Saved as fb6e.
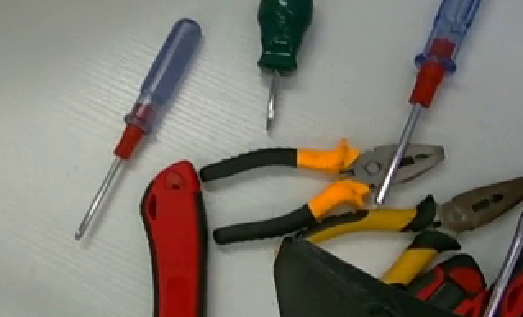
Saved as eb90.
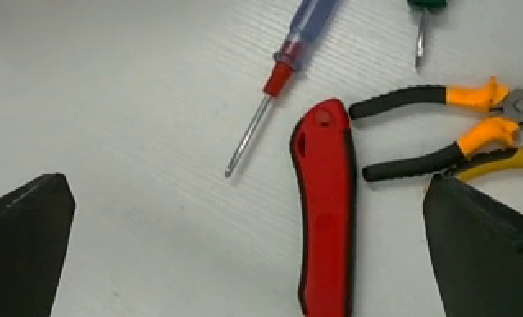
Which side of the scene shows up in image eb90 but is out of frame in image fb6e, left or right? left
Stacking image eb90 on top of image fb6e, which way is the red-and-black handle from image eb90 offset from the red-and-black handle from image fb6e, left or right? right
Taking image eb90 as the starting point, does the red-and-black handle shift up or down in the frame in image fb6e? down
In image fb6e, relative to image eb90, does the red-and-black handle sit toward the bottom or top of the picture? bottom
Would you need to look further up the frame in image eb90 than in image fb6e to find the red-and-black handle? yes
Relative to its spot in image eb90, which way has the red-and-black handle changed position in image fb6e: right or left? left
